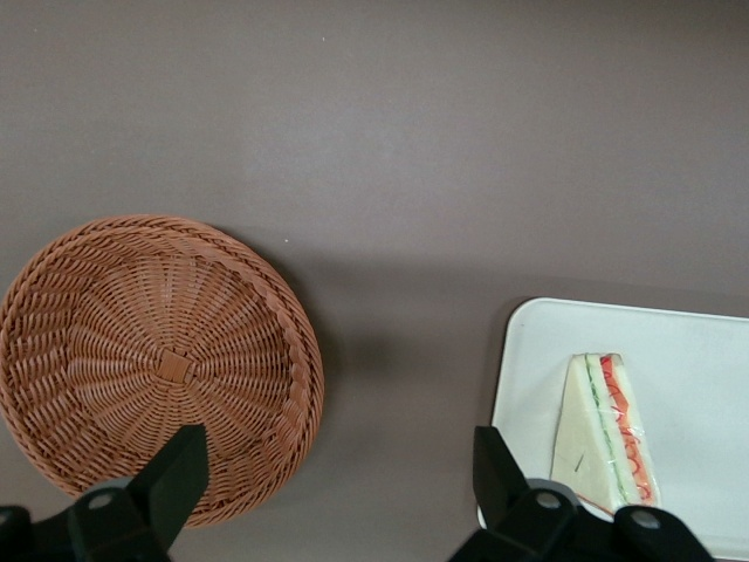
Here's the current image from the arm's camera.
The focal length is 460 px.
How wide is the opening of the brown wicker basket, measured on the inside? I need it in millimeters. 268
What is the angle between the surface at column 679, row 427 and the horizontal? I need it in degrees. 1
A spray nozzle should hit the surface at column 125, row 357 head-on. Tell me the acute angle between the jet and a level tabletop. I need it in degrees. 85
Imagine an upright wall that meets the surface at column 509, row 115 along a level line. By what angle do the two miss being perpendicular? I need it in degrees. 0
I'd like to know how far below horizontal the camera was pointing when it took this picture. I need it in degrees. 81
